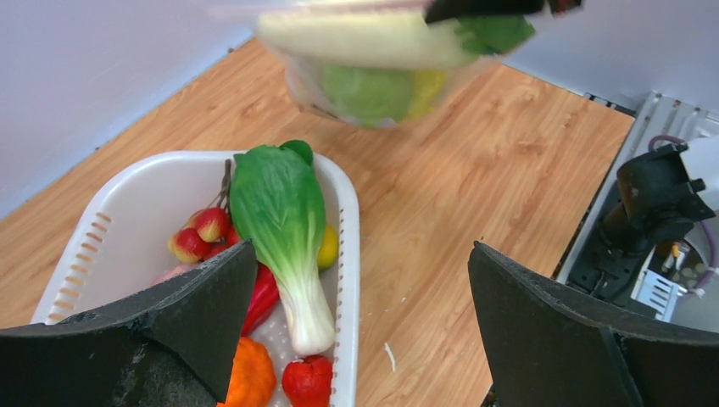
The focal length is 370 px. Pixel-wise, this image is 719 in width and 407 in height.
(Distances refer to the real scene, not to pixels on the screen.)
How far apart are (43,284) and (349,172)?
45.8cm

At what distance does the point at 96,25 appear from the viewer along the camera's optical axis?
0.55 meters

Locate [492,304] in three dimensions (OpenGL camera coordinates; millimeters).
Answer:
(42, -33, -122)

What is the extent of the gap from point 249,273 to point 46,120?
639 millimetres

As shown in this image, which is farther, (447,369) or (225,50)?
(225,50)

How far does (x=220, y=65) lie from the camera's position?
0.72 m

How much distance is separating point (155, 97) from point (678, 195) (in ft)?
2.62

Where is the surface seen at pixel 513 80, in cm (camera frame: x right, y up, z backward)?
(26.7, 22.8, -66.1)

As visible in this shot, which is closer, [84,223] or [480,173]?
[84,223]

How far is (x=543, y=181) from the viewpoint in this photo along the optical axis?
550mm

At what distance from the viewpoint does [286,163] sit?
1.213 feet

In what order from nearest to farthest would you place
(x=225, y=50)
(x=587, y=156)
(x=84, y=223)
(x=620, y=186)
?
(x=84, y=223) → (x=620, y=186) → (x=587, y=156) → (x=225, y=50)

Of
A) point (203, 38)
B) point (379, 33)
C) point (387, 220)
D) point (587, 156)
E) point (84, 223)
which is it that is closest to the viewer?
point (379, 33)

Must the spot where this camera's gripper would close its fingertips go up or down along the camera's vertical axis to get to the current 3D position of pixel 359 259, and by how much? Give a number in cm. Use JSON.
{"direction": "down", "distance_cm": 3.2}

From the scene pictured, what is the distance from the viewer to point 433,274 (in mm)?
485

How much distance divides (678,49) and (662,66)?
3.2cm

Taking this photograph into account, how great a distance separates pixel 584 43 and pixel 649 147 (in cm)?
21.6

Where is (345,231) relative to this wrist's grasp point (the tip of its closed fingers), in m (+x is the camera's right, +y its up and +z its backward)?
(-0.019, -0.006, -0.205)

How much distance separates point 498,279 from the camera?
4.57 inches

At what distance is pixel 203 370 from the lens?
3.92 inches

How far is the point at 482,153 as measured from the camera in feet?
1.91

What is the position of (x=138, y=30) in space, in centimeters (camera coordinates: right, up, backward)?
(-37.8, 29.4, -60.1)

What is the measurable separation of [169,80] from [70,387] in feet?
2.50

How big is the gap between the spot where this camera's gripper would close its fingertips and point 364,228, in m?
0.37

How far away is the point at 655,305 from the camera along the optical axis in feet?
1.47

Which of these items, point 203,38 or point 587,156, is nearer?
point 587,156

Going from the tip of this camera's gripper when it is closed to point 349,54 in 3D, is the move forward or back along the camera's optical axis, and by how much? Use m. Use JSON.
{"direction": "forward", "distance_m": 0.149}
